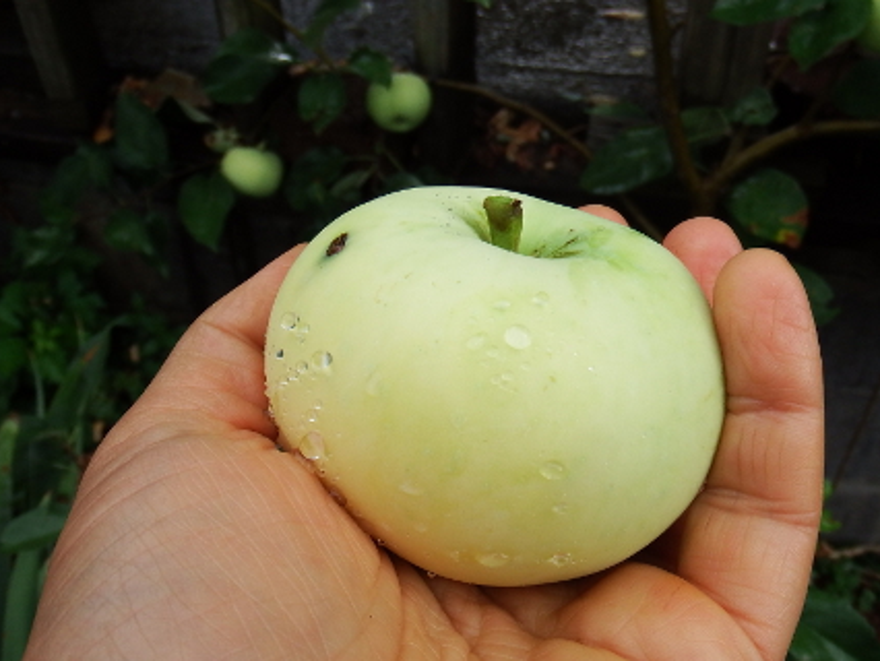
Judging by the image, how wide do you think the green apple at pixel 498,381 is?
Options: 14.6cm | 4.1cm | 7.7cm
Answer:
7.7cm
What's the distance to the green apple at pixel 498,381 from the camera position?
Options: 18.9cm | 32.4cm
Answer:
18.9cm
